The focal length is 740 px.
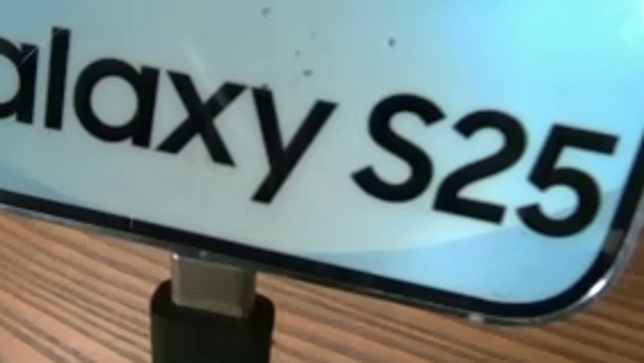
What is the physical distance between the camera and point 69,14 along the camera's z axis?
0.060m

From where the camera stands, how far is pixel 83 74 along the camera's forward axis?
6.1 centimetres

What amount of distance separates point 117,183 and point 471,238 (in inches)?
1.18

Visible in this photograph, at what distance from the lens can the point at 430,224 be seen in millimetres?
62

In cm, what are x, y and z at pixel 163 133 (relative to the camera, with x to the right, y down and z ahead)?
(-1.3, -0.4, 6.2)

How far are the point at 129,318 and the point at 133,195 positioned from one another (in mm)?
287

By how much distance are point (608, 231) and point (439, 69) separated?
0.018 meters

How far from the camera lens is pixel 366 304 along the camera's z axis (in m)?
0.291

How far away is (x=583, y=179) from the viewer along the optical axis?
0.199ft

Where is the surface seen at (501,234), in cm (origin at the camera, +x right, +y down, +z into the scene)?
(1.4, 0.4, 6.2)

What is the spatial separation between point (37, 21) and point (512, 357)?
24.1 centimetres

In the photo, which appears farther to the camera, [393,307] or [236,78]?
[393,307]

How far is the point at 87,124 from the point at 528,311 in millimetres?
40

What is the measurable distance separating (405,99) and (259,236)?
1.7 cm

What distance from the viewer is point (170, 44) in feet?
0.197

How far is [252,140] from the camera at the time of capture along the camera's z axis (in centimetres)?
6.2

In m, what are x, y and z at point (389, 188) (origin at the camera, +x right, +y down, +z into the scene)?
(0.005, 0.001, 0.062)

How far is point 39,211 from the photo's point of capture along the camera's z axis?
0.211ft

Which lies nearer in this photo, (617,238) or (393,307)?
(617,238)

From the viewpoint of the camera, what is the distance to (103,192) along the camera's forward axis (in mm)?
63
